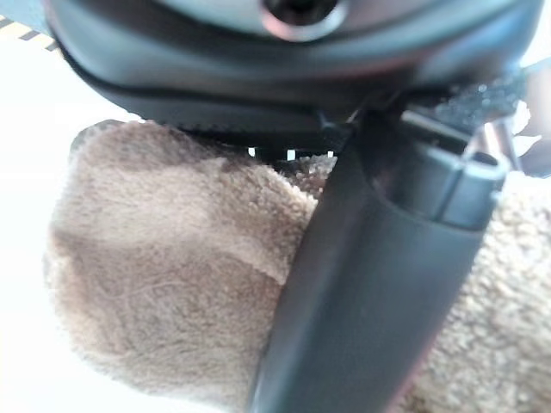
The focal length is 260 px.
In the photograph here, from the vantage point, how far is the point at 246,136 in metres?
0.068

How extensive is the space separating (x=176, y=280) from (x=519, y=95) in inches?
3.59

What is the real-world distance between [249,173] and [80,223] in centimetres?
4.9

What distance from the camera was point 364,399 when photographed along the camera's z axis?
0.067m

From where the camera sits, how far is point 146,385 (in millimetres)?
79

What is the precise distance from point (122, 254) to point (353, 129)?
72 mm

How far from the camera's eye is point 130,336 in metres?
0.077

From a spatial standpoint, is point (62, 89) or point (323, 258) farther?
point (62, 89)

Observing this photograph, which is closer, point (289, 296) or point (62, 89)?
point (289, 296)

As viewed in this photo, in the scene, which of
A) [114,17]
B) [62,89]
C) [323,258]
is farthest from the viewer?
[62,89]

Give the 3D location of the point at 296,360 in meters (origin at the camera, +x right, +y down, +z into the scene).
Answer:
(0.002, 0.036, 0.066)

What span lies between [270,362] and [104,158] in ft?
0.235

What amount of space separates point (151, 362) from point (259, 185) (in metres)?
0.062

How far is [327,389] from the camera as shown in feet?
0.218

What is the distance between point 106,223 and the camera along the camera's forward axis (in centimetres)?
7.4

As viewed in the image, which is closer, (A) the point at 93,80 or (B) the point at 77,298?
(A) the point at 93,80

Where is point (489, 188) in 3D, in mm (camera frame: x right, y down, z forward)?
(40, -6, 52)

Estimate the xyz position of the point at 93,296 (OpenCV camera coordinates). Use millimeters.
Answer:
(-56, 23, 76)

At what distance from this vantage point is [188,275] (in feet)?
0.252

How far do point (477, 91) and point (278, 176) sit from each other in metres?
0.047

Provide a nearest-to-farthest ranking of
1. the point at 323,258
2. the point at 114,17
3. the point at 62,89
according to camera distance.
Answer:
1. the point at 114,17
2. the point at 323,258
3. the point at 62,89

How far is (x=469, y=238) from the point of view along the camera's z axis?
0.078 metres

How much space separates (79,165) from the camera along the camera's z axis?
0.233 ft
